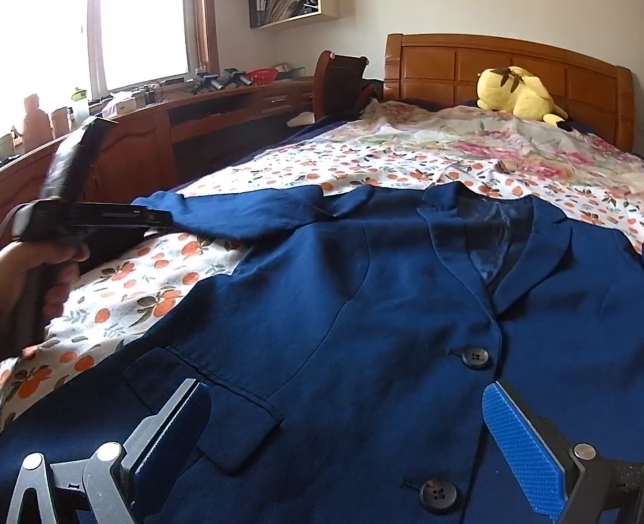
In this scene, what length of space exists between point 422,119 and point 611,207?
973 mm

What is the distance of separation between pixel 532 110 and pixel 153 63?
6.259 feet

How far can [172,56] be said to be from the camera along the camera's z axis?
4.738 feet

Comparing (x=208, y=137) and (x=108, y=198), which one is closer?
(x=108, y=198)

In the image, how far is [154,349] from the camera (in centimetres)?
21.2

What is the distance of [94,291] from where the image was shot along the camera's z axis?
0.315 metres

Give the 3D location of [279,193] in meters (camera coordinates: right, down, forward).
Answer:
(-0.056, -0.090, 0.418)

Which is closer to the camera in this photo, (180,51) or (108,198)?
(108,198)

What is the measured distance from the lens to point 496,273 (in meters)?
0.276

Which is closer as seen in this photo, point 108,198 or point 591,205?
point 591,205

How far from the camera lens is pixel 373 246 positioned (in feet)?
1.096

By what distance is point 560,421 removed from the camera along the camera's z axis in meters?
0.133

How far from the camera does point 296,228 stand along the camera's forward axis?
35.4cm

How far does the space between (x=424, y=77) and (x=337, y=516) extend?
184.8cm

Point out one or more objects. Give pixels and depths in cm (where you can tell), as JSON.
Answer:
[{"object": "wooden headboard", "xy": [506, 63]}, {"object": "orange-print bedsheet", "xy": [150, 294], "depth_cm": 30.3}, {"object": "yellow plush toy", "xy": [517, 90], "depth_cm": 111.2}, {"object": "wooden desk", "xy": [150, 126], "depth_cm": 101.4}, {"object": "dark blue blazer", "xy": [375, 310], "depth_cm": 24.2}]

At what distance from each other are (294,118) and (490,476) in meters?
1.738

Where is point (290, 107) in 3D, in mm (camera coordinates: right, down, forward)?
(-183, -853, 1648)

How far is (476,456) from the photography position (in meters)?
0.131
